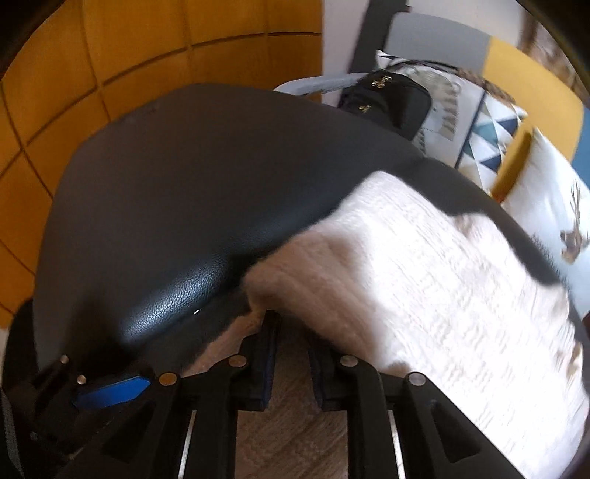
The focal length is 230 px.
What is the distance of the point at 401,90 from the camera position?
1.440 feet

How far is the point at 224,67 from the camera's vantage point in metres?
0.680

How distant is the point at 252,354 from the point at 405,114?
634mm

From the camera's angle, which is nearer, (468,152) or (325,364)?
(325,364)

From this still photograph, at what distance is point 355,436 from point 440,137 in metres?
0.724

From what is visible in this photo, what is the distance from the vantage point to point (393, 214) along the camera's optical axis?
152mm

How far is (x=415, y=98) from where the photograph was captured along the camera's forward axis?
1.358 ft

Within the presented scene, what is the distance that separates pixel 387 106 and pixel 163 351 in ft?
2.349

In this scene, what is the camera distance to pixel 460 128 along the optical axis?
1.372ft

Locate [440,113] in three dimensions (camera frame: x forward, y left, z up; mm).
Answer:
(444, -432, 415)

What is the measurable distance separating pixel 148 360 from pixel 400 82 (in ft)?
2.547

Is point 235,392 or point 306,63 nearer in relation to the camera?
point 235,392

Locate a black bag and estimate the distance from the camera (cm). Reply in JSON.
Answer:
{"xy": [387, 103], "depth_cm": 49.3}

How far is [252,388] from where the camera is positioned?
6.8 centimetres

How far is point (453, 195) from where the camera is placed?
0.722 feet

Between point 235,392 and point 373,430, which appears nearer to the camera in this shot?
point 373,430

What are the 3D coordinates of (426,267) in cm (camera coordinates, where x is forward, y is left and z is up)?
(13.0, -9.0, -0.6)

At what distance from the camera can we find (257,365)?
7.7 cm

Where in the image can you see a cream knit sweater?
(443, 276)
